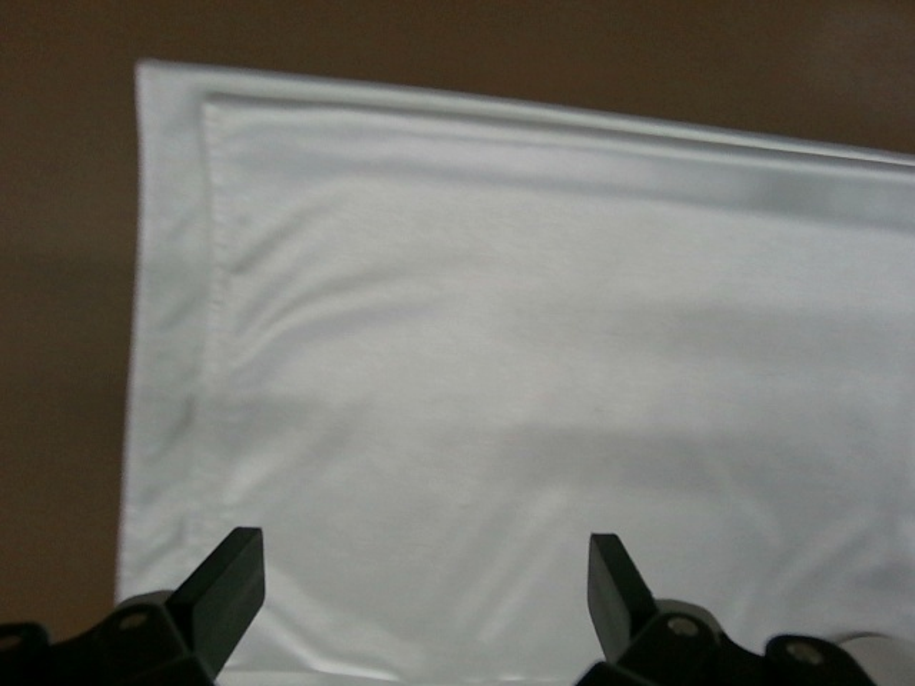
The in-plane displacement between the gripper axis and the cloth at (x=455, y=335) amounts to 0.6 centimeters to the right and 5.6 centimeters up.
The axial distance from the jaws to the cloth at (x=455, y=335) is 17.4 centimeters.
